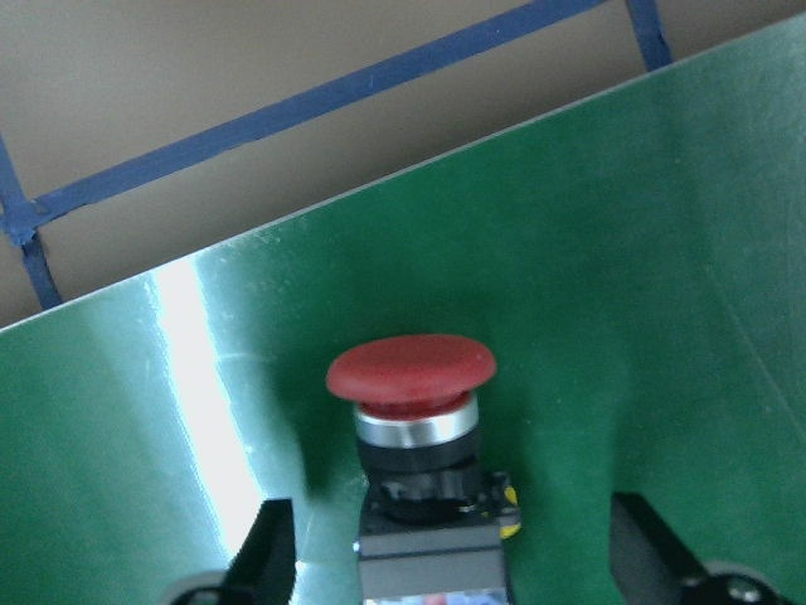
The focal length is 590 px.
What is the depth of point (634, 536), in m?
0.131
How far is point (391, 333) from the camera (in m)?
0.155
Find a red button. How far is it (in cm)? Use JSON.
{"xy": [418, 374], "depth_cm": 13.8}
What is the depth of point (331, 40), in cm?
21.4
